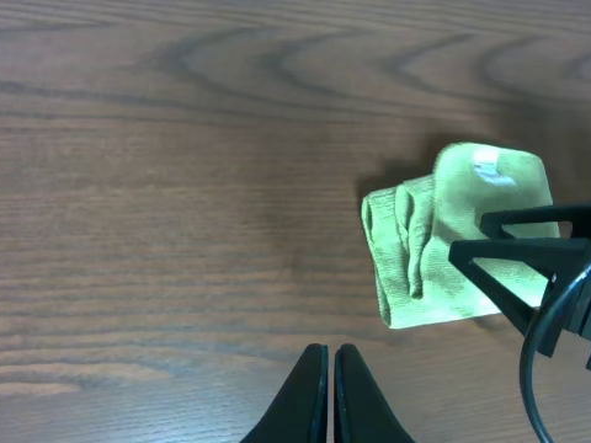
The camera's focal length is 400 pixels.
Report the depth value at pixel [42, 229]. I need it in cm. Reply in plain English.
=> Roughly 30.5 cm.
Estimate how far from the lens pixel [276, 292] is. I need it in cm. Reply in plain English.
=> 31.0 cm, roughly.
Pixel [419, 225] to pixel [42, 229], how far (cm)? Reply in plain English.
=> They're about 27.5 cm apart.
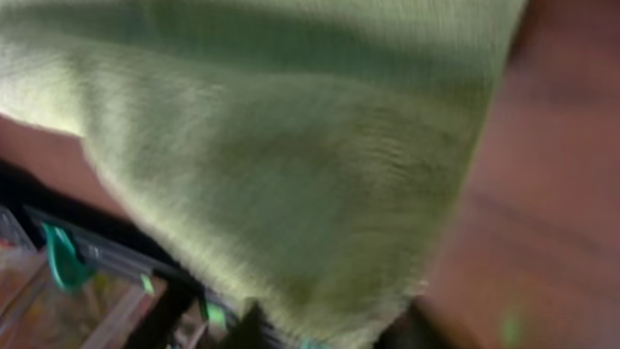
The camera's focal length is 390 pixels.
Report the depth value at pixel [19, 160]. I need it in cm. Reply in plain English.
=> Roughly 32.8 cm.
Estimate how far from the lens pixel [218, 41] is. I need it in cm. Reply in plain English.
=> 16.7 cm, roughly.
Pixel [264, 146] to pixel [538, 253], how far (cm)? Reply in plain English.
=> They're about 13.9 cm apart.
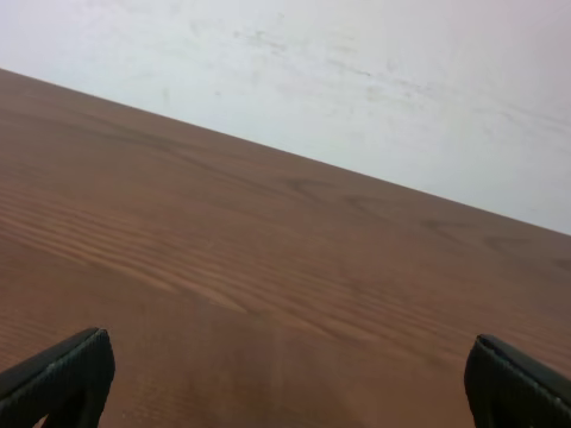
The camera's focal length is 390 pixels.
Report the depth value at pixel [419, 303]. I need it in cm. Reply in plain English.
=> Roughly 38.7 cm.
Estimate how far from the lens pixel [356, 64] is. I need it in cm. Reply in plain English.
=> 56.1 cm, roughly.
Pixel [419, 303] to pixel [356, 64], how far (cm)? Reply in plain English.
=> They're about 35.5 cm apart.
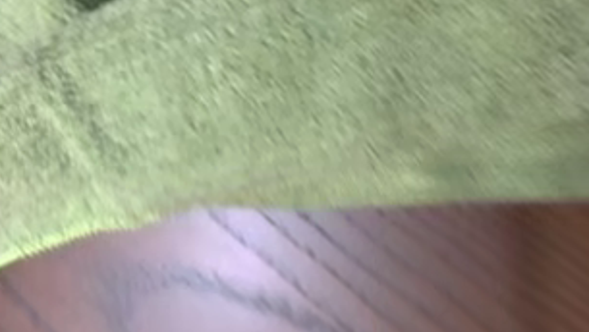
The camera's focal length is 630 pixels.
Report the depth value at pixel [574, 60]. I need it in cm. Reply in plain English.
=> Roughly 13.8 cm.
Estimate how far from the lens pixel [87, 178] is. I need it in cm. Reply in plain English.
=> 18.8 cm, roughly.
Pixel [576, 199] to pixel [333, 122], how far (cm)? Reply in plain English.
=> They're about 7.3 cm apart.
